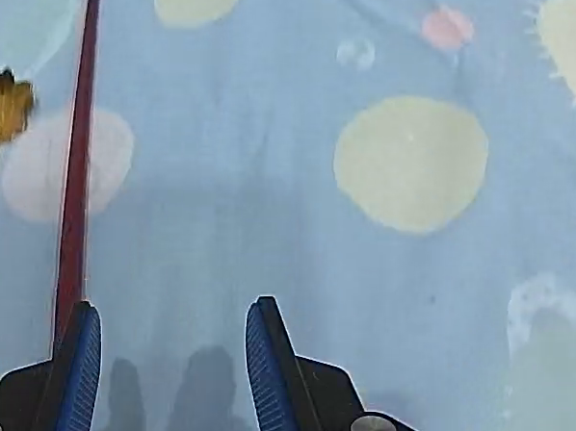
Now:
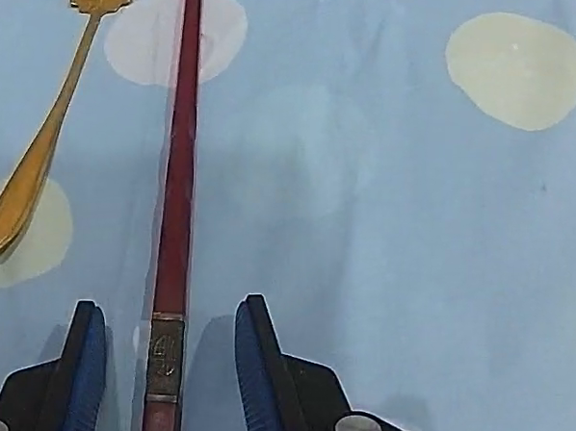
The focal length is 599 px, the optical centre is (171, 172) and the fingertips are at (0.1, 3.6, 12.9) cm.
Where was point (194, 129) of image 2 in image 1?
[81, 265]
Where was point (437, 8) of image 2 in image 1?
[328, 101]
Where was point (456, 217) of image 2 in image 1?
[336, 342]
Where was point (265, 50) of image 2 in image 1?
[150, 173]
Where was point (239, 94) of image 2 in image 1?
[124, 225]
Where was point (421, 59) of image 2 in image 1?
[308, 165]
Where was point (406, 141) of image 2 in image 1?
[288, 263]
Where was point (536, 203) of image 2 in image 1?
[423, 317]
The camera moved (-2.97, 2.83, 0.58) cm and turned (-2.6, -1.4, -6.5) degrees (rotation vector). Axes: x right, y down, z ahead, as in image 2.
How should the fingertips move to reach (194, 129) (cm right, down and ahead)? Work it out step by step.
In image 1: (81, 265)
Lens distortion: small
Corrected for the turn = (81, 265) rotated by (2.6, 1.4, 6.5) degrees = (88, 227)
Shift in x = 88 - 194 = -106 px
Pixels from centre = 88 - 171 = -83 px
Depth = (focal length * move right - pixels from centre * move ahead) / shift = (599 * (-2.97) - (-83) * 0.58) / (-106) = (-1779.03 - (-48.14)) / (-106) = -1730.89 / (-106) = 16.3 cm
Right of the camera = (x - centre x) * depth / focal length = (194 - 171) * 16.3 / 599 = 0.6 cm
Down from the camera = (y - centre y) * depth / focal length = (129 - 172) * 16.3 / 599 = -1.2 cm
Offset = (right, down, depth) - fingertips = (0.6, -1.2, 16.3) - (0.1, 3.6, 12.9) = (0.5, -4.8, 3.4) cm
Would the fingertips close on that exact spot? no
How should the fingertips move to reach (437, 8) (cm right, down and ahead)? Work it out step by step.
In image 1: (328, 101)
Lens distortion: too large to triangulate
Depth ≈ 17.3 cm
Right of the camera ≈ 8.5 cm
Down from the camera ≈ -5.3 cm
Offset = (right, down, depth) - fingertips = (8.5, -5.3, 17.3) - (0.1, 3.6, 12.9) = (8.4, -8.9, 4.4) cm
Would the fingertips close on that exact spot? no
